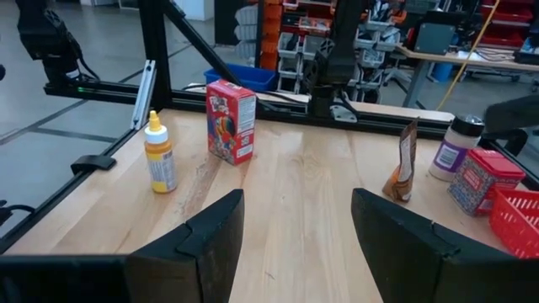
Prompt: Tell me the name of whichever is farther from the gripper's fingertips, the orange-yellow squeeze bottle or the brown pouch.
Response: the brown pouch

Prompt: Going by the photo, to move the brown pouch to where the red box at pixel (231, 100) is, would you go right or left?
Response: left

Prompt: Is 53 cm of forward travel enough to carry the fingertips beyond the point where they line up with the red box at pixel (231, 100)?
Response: yes

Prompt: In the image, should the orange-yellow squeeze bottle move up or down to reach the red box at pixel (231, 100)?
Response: up

